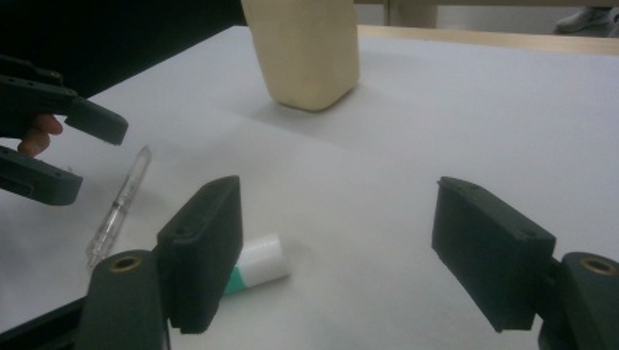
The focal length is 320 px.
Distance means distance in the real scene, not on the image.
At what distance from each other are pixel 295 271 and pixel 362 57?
31.1 cm

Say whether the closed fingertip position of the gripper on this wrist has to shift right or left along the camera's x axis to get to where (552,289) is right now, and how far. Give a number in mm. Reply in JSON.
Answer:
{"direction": "right", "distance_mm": 41}

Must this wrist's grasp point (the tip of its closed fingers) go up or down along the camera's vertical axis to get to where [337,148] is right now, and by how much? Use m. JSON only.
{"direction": "up", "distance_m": 0.030}

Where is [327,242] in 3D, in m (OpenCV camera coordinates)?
(0.012, 0.044, 0.204)

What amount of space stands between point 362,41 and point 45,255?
42.9cm

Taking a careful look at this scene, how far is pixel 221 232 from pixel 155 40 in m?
0.809

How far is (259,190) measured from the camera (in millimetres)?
254

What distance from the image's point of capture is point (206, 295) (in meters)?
0.071

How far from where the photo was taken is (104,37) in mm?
717

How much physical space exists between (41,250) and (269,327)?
205 mm

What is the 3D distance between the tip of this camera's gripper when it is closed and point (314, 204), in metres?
0.120

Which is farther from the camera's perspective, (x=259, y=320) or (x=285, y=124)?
(x=285, y=124)

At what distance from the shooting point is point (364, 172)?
0.246 meters

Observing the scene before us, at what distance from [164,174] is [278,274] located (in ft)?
0.561

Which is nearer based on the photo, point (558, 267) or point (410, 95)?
point (558, 267)

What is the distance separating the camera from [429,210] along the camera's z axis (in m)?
0.208

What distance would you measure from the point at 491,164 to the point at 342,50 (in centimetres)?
16.6

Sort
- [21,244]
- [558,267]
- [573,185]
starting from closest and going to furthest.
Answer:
[558,267]
[573,185]
[21,244]

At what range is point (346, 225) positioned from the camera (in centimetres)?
21.1

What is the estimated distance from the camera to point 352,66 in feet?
1.059

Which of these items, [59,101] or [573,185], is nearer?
[573,185]

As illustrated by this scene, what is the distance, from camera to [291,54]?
11.24 inches

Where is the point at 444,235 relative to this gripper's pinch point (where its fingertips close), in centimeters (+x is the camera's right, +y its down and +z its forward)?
(3.1, 1.1, -1.9)

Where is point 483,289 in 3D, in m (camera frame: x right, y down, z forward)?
(0.043, 0.028, 0.078)

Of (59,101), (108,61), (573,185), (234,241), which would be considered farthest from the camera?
(108,61)

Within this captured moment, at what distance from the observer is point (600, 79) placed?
28.0cm

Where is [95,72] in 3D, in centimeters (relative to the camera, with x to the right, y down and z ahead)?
(-48.9, -23.6, 72.2)
